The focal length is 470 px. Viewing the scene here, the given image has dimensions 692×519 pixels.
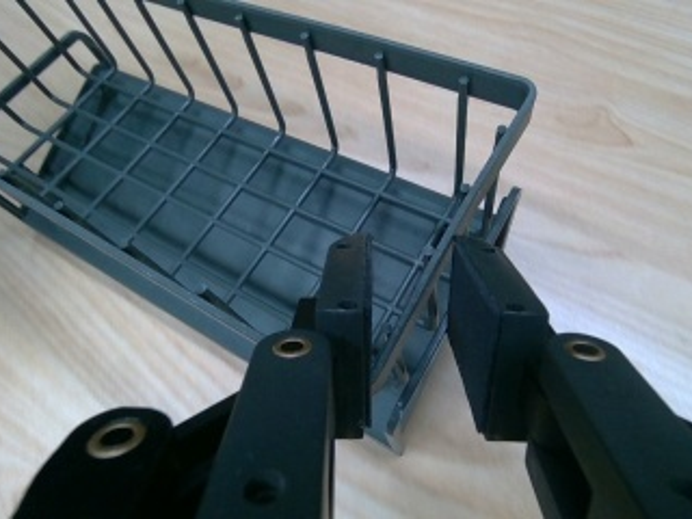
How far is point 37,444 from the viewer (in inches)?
8.20

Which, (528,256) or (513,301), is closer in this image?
(513,301)

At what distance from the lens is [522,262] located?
0.672 feet

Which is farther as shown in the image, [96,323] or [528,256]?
[96,323]

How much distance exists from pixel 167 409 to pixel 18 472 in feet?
0.218

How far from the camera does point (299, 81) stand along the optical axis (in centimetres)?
28.4

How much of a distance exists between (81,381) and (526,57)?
0.930 feet

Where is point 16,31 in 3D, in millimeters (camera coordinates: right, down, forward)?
(-244, -170, 362)

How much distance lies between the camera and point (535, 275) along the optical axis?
0.201 m

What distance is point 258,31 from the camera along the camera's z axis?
0.591 ft

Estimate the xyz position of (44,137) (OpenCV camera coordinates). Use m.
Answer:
(-0.149, -0.061, 0.241)

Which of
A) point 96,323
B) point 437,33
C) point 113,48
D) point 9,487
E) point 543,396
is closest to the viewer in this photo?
point 543,396

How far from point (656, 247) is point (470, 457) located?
121 mm

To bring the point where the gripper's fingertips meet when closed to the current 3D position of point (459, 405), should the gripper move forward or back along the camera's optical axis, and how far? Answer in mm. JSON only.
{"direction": "forward", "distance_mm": 70}

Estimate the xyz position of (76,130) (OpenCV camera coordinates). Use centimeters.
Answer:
(-13.9, -6.7, 25.1)

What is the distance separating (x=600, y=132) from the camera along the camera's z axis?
0.751ft

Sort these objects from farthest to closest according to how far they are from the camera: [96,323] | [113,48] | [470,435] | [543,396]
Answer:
[113,48]
[96,323]
[470,435]
[543,396]

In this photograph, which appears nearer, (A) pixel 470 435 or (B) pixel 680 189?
(A) pixel 470 435

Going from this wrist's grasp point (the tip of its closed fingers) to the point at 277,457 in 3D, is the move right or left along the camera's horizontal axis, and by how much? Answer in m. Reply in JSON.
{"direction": "left", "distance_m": 0.023}

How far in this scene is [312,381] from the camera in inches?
2.47

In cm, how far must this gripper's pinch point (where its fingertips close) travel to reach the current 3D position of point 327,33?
10.1

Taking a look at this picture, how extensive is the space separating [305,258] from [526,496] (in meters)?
0.123

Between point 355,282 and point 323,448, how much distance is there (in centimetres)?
3.4

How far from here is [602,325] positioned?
18.6 cm

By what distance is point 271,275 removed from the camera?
0.202 metres

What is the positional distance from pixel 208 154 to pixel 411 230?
112 mm

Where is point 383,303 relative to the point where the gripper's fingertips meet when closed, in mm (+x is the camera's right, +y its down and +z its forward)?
(-1, 10, 62)
